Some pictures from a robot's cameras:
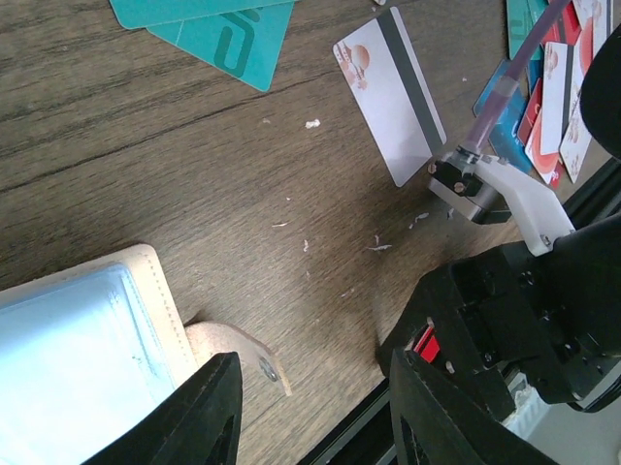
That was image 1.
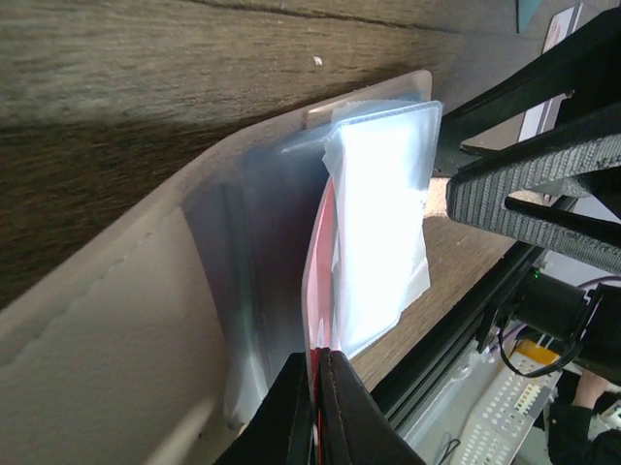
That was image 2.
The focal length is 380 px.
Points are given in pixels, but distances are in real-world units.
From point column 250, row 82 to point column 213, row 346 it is 0.06 meters.
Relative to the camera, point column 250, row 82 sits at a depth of 0.08 meters.
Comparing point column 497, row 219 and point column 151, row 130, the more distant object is point column 497, row 219.
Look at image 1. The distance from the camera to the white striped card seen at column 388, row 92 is 0.21 meters.
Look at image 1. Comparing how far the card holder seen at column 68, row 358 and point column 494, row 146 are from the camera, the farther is point column 494, row 146.
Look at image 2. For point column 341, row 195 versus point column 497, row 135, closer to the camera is point column 341, row 195.
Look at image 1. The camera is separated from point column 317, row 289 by 0.20 meters.
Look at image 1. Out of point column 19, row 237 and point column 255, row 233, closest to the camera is point column 19, row 237.
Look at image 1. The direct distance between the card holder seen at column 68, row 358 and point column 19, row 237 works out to 0.04 meters.
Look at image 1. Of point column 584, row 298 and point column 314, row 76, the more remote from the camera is point column 314, row 76.
